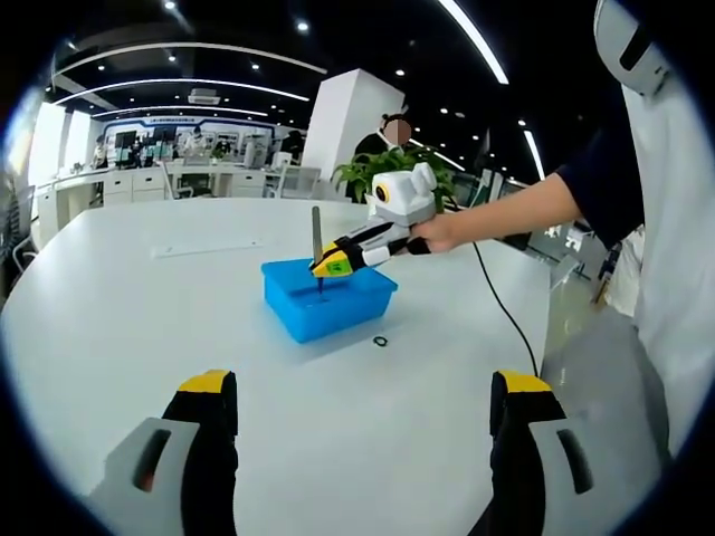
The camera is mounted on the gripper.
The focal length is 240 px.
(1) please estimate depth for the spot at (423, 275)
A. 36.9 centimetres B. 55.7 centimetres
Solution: B.
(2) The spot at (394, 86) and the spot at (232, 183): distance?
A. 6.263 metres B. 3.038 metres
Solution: B.
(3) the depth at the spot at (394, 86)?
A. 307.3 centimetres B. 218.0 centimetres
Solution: A.
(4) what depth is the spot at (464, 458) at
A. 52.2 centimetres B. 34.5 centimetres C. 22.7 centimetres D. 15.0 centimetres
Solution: D.
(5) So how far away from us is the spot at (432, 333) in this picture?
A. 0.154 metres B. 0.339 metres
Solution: B.
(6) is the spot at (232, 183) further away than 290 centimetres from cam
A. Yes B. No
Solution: B.
